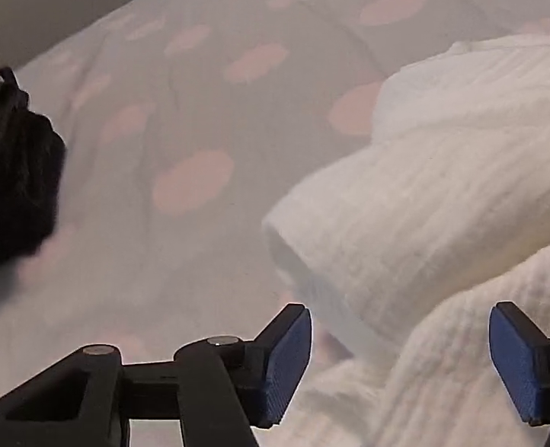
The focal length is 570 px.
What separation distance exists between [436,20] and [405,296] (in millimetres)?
379

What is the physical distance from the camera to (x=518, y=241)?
0.480 feet

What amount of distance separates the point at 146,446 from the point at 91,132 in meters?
0.420

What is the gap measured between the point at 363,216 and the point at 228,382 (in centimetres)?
9.0

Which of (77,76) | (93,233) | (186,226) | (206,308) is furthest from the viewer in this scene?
(77,76)

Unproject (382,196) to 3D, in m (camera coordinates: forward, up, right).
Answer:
(0.169, 0.008, 0.032)

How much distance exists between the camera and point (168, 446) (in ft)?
0.861

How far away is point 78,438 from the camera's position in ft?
0.236

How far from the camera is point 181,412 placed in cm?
8.3

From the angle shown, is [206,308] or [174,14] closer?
[206,308]

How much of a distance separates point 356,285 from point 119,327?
0.226 meters

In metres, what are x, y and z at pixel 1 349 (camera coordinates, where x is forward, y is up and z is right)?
(0.389, -0.096, -0.211)

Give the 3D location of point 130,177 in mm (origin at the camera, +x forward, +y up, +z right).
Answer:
(483, 38, -127)

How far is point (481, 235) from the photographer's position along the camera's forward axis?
0.150 meters

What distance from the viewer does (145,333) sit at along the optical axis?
332 mm

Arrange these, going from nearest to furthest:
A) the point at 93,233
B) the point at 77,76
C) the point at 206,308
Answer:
the point at 206,308 < the point at 93,233 < the point at 77,76

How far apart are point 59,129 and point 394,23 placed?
0.423 m

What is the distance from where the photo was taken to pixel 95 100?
68.2 cm

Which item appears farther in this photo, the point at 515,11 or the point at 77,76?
the point at 77,76

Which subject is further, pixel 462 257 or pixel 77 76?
pixel 77 76

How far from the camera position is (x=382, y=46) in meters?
0.467

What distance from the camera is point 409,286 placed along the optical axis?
157 mm

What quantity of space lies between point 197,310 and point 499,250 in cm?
21.1
